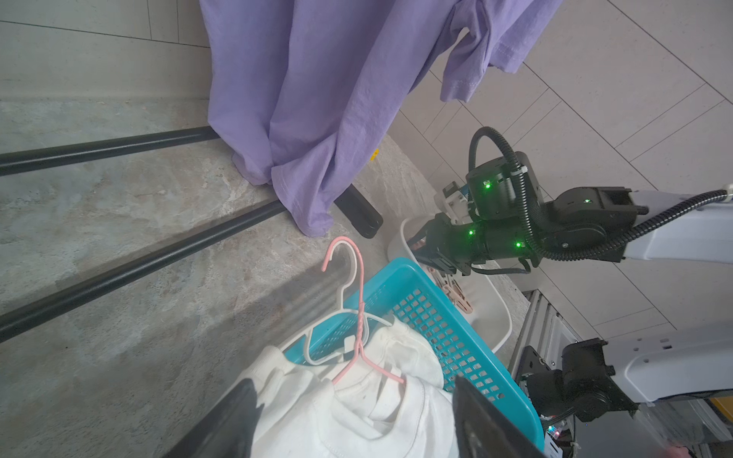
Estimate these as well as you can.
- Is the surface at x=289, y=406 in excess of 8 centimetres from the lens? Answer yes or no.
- yes
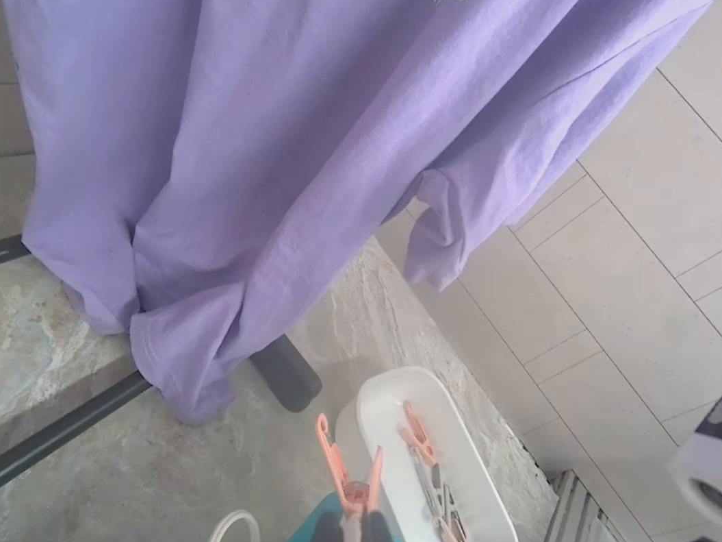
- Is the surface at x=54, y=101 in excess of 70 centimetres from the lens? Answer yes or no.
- no
